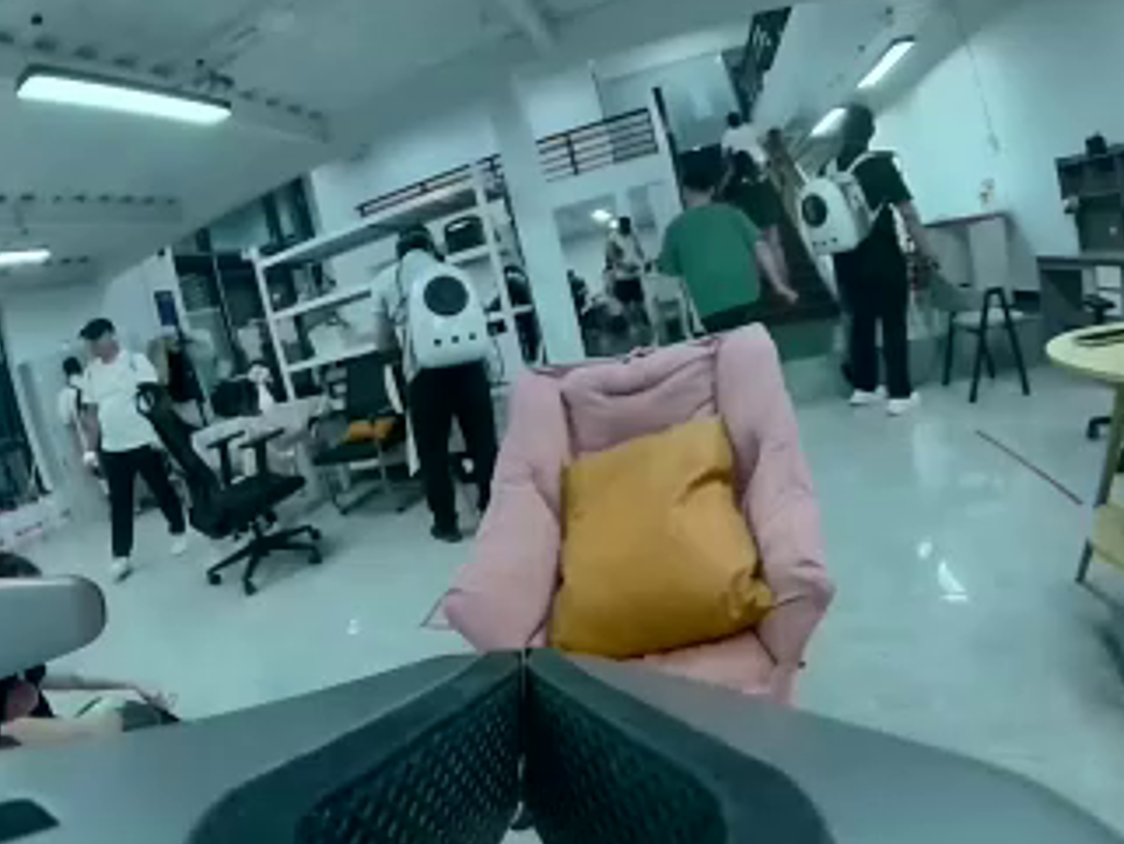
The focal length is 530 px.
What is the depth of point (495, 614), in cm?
83.0
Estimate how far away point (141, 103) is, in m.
2.076
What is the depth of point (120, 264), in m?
4.741
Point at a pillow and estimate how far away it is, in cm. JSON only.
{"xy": [663, 562], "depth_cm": 81.3}
